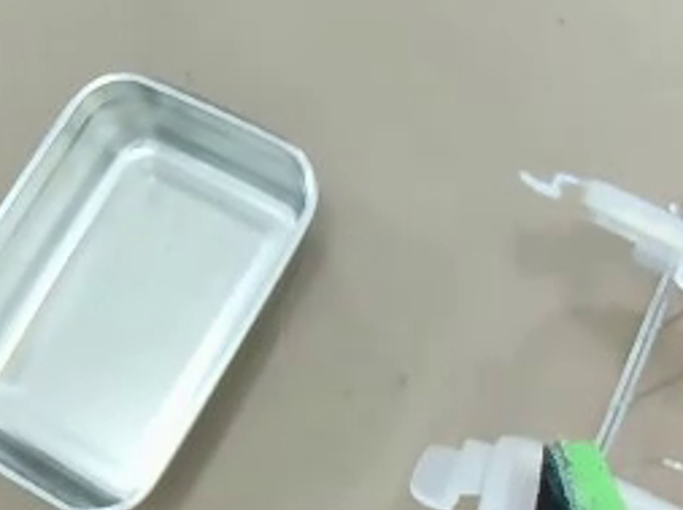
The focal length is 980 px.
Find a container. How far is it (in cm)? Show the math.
Pixel: (74, 349)
Edge pixels: (1, 470), (217, 109)
Size in the image = √((217 - 1)² + (470 - 109)²) = 421 px
Actual size ≈ 19.6 cm
Distance = focal length · actual size / size in the image = 980 · 19.6 / 421 = 45.6 cm
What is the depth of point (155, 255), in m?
0.48
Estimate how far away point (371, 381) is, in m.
0.45
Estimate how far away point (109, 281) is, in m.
0.48
